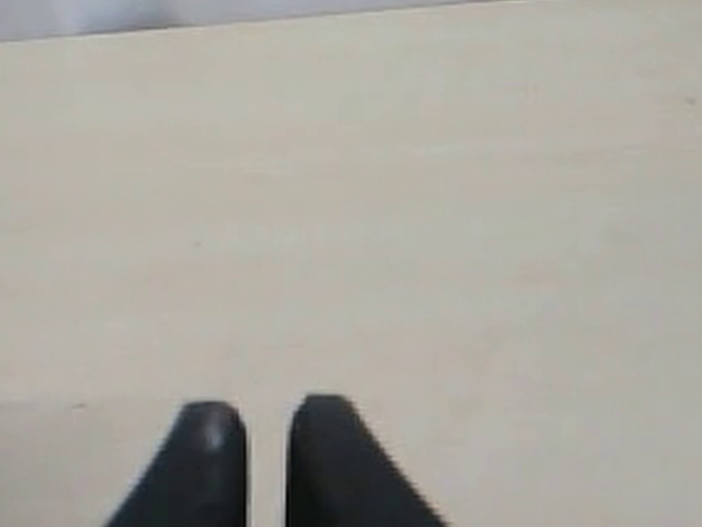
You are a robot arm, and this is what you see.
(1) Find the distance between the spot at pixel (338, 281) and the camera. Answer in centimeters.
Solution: It's roughly 48.1 centimeters from the lens.
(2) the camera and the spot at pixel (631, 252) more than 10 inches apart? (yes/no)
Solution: yes
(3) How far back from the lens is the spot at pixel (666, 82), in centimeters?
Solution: 60.9 centimeters.
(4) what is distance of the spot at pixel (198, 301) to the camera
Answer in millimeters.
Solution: Somewhere near 473 millimeters.
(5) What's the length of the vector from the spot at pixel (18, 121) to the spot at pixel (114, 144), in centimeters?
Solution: I get 6.2 centimeters.
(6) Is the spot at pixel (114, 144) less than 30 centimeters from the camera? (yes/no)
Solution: no
